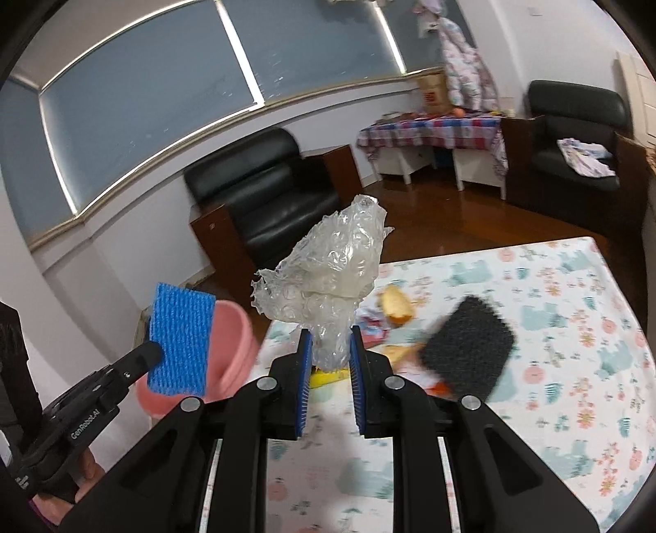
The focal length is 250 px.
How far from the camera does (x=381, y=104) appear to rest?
200.5 centimetres

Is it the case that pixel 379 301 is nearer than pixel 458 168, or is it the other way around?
pixel 379 301

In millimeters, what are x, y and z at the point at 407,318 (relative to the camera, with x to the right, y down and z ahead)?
(87, 53, 269)

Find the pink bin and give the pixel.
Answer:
(234,340)

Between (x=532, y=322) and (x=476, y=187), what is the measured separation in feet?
5.747

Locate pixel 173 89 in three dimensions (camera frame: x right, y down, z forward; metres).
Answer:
(-1.075, -1.247, 1.146)

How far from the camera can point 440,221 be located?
1.371 meters

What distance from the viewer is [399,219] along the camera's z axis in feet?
5.071

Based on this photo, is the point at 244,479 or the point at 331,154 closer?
the point at 244,479

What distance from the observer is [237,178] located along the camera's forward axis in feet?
4.850

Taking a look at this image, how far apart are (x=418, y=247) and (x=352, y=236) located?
1.204m

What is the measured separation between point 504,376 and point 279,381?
0.220m

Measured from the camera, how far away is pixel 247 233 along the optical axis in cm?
118.7

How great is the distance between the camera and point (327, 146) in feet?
6.320

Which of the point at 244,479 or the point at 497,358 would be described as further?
the point at 497,358

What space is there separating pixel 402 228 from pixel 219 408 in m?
1.485

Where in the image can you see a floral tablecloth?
(554,328)

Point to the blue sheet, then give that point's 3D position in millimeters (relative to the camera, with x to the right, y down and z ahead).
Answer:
[183, 336], at (-114, 52, 169)

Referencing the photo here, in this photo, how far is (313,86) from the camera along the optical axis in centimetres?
165.4

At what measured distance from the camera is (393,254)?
4.145 feet
